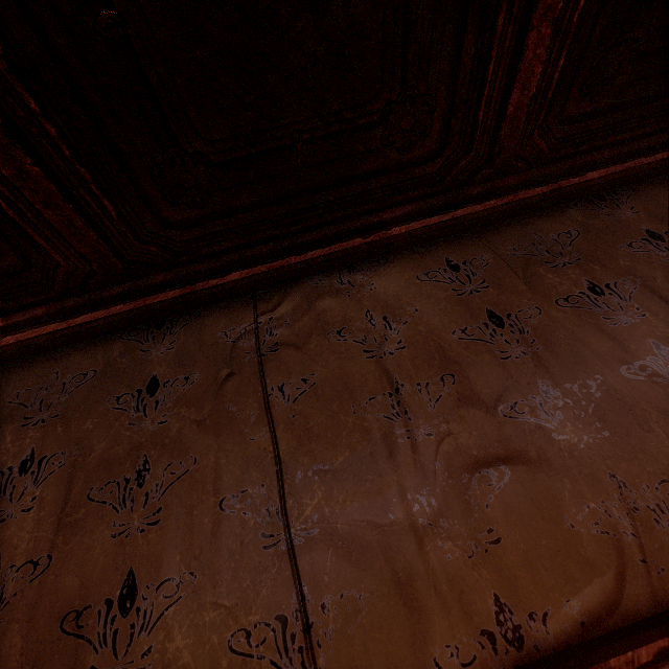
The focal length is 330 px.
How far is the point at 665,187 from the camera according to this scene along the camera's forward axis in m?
1.66

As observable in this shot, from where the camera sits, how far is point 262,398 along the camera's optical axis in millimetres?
1250

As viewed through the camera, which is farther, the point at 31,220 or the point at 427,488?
the point at 31,220

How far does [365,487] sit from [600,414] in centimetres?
79

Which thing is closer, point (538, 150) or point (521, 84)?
point (521, 84)

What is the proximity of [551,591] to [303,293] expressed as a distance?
1.28 m

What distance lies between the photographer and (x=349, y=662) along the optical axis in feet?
2.67

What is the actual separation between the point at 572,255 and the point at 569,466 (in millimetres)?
946

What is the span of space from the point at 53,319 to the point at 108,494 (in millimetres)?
921

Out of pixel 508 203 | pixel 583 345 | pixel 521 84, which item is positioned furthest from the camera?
pixel 508 203

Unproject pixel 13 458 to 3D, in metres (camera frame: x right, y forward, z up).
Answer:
(-1.18, 1.23, -0.46)

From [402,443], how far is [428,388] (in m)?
0.22

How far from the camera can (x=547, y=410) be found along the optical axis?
3.62 ft

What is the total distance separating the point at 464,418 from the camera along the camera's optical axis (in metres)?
1.12

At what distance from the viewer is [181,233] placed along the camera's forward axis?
147cm

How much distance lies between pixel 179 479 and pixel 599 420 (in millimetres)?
1378

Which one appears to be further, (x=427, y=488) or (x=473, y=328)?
(x=473, y=328)

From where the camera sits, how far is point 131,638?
890mm

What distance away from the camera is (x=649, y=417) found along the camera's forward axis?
1053 mm

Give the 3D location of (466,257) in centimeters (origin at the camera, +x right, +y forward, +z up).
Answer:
(61, 154, 35)

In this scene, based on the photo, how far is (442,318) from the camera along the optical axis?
1.36 meters

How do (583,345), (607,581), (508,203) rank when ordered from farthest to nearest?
(508,203)
(583,345)
(607,581)

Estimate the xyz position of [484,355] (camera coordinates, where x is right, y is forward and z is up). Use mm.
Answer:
(558, 1244, -80)
